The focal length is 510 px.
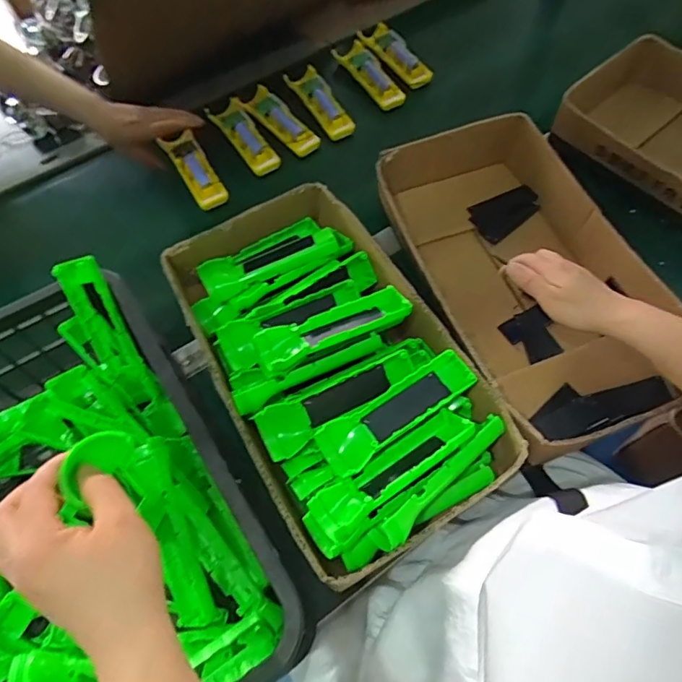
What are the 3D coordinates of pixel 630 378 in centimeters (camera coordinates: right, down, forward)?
(32.7, 4.3, 57.8)

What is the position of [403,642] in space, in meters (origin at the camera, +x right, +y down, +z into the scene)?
(0.055, 0.265, 0.449)

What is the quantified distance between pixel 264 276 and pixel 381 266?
0.459ft

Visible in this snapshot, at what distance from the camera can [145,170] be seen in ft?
2.496

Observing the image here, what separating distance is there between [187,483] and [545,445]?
1.114 feet

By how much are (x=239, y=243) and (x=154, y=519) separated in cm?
33.5

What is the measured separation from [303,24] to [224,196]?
0.611 meters

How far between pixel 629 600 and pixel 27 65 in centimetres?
90.5

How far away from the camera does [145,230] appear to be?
0.849 meters

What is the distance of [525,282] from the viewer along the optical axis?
0.515 metres

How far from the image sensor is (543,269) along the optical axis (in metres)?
0.517

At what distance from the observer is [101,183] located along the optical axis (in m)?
0.798

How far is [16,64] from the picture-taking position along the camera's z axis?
0.722 metres

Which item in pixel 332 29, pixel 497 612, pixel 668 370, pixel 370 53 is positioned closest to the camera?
pixel 497 612

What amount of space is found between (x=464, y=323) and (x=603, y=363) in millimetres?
161

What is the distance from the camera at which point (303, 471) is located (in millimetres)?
486

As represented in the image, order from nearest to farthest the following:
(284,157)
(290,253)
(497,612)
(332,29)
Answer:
1. (497,612)
2. (290,253)
3. (284,157)
4. (332,29)

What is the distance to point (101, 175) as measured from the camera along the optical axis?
30.91 inches

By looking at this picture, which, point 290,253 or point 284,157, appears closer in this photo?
point 290,253

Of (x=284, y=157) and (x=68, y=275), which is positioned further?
(x=284, y=157)

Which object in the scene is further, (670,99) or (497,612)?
(670,99)

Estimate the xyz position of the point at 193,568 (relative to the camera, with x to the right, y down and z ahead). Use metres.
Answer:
(-0.128, 0.197, 0.444)

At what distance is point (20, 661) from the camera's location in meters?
0.382
